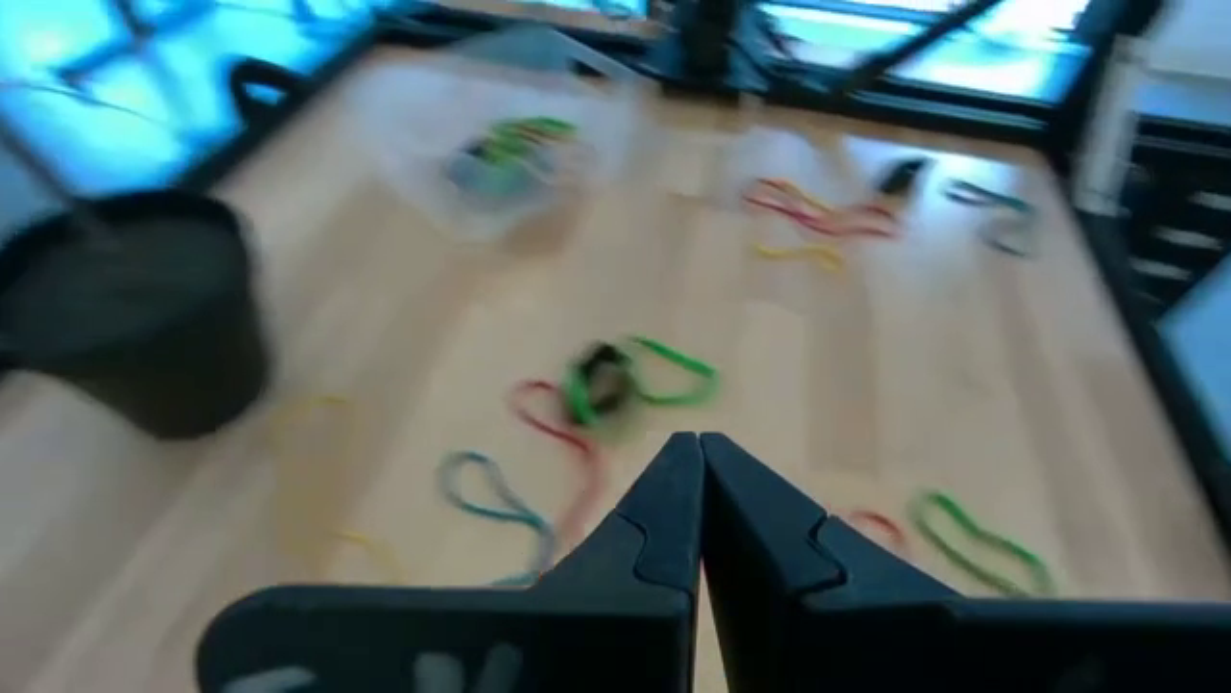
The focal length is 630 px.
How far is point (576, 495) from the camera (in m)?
0.34
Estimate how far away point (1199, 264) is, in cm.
66.4
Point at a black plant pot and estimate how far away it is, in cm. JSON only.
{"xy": [129, 316], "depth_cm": 29.5}
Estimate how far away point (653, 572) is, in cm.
6.0
